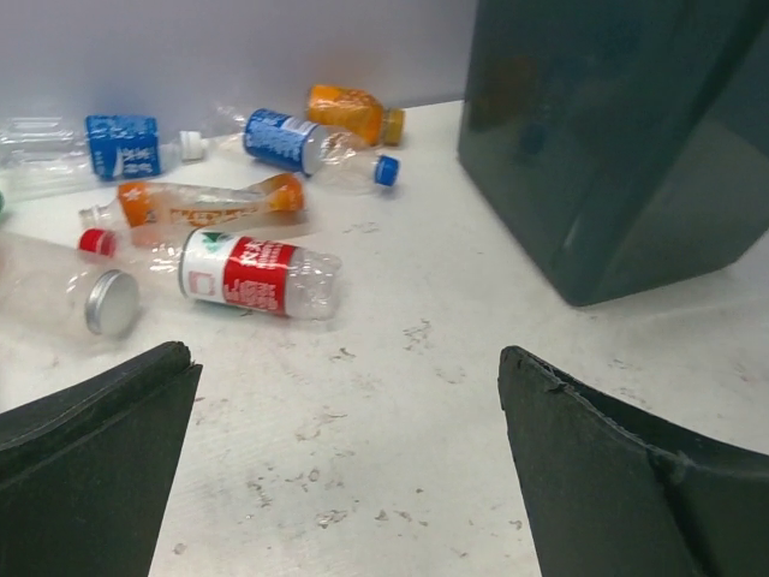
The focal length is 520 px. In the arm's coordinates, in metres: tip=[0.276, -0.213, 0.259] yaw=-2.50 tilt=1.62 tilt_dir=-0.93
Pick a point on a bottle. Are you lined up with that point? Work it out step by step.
Bottle: at (216, 267)
Going straight down, the gripper lands at: (324, 576)
Error right in the image ≈ -0.100 m
Error up in the image ≈ 0.212 m
Image right, in the arm's axes = (cos(yaw), sin(yaw)) = (cos(-2.50), sin(-2.50)) = (-0.801, -0.598)
Image up, in the arm's axes = (-sin(yaw), cos(yaw)) = (0.598, -0.801)
Move = error right × image right + error up × image up = -0.100 × (-0.801, -0.598) + 0.212 × (0.598, -0.801) = (0.207, -0.110) m
New position = tip + move = (0.276, -0.213) + (0.207, -0.110) = (0.483, -0.323) m
Distance to move = √(0.207² + (-0.110)²) = 0.234 m
Lined up (within 0.02 m)? 0.234 ≥ 0.02, so no
